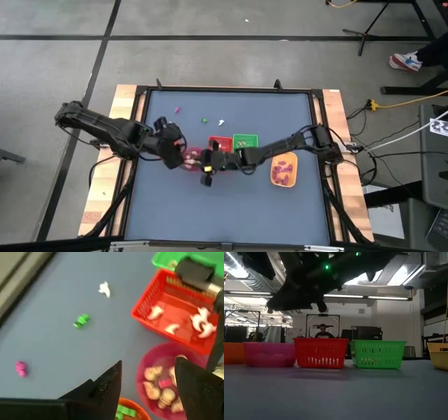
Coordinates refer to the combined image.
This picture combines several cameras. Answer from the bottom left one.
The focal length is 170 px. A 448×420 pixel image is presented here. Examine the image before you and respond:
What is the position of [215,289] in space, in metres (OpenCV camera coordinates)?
(0.102, -0.046, 0.160)

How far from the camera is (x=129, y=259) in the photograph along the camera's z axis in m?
0.414

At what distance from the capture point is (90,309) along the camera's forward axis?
0.390 meters

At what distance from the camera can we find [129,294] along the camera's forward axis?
0.382 m

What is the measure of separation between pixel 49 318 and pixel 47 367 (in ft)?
0.368

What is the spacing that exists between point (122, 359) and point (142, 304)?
111mm

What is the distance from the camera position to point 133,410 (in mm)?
285

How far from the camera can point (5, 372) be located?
384mm

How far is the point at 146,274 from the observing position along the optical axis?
0.390 meters

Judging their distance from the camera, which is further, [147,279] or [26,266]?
[26,266]

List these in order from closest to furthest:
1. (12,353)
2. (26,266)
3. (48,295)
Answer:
1. (12,353)
2. (48,295)
3. (26,266)

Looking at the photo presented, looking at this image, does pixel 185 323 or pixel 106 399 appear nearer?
pixel 106 399

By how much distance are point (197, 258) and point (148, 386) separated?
30.3 centimetres

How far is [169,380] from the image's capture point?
0.296 metres

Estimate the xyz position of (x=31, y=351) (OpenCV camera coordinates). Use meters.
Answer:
(-0.170, 0.034, 0.387)

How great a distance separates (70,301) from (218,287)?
320mm

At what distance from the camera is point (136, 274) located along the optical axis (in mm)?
395
